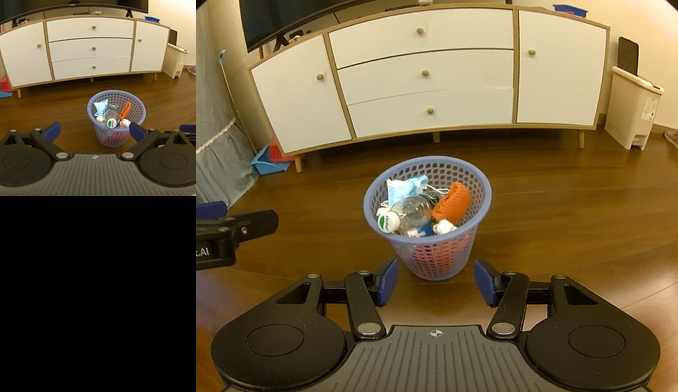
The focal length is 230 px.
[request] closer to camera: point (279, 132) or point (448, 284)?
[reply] point (448, 284)
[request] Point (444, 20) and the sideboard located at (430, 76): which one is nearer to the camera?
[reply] point (444, 20)
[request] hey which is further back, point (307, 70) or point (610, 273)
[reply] point (307, 70)
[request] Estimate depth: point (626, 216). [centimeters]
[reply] 59.5cm
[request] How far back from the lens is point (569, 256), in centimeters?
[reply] 52.4cm
